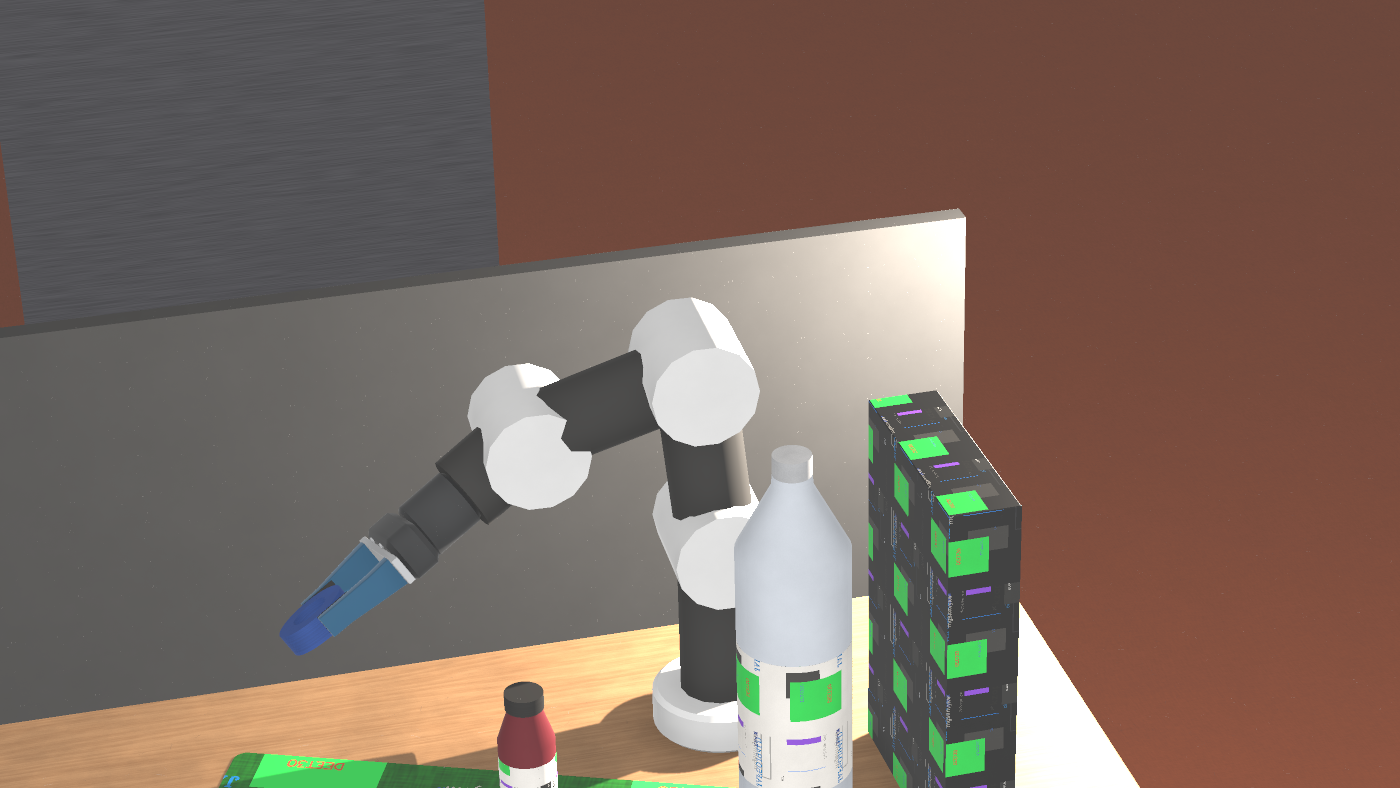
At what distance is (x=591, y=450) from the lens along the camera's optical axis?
2500 millimetres

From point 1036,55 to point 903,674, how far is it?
3794 mm

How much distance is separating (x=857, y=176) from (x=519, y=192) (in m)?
0.592

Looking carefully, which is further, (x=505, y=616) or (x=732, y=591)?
(x=505, y=616)

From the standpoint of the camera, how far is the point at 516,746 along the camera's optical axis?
7.914 ft

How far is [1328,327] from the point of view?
5.076 m

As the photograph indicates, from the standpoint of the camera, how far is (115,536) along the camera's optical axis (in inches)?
108.44

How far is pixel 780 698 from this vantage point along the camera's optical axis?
7.909ft

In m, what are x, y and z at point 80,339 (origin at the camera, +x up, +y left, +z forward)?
(0.045, 0.513, 2.665)

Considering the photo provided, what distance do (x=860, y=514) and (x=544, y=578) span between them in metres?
0.294

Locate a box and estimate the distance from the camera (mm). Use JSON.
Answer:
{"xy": [940, 600], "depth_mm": 2344}

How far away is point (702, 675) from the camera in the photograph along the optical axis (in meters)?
2.568

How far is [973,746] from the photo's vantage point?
2.390 metres

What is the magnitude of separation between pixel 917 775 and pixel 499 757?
0.321m

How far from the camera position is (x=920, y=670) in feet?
7.944

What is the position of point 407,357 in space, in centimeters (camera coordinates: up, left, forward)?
(3.1, 24.9, 274.5)

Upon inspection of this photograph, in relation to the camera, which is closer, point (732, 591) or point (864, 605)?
point (732, 591)
